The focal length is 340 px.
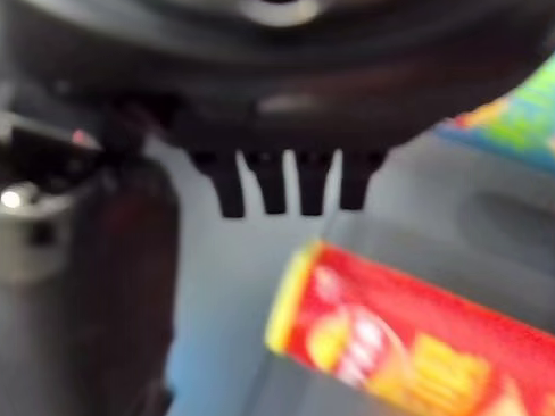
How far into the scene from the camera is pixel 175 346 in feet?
1.01

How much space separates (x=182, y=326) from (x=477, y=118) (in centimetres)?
28.4

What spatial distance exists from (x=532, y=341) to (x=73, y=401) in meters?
0.18

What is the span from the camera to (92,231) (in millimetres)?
61

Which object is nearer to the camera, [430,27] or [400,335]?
[430,27]

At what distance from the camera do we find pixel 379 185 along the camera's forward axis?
335mm

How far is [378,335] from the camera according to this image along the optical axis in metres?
0.15

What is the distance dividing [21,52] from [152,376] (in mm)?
71

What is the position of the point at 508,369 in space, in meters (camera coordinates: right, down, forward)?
(0.102, 0.071, 0.140)

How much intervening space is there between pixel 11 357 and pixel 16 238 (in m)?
0.03

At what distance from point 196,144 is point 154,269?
0.03 metres

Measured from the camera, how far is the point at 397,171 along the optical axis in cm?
33.8

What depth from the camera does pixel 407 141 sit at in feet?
0.23

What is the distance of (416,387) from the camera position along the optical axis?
14.8 cm

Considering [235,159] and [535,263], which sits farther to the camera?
[535,263]

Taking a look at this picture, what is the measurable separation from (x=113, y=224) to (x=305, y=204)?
0.07 m

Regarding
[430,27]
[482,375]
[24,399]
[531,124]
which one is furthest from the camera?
[531,124]

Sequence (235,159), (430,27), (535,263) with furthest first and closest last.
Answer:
(535,263)
(235,159)
(430,27)

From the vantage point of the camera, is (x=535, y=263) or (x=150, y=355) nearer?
(x=150, y=355)

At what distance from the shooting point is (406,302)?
158 mm

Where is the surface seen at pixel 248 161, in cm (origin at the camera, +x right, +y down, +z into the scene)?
(-0.8, -1.3, 9.6)

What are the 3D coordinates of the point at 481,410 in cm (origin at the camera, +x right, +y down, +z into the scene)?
(9.0, 8.9, 14.0)

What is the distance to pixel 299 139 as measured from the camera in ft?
0.22
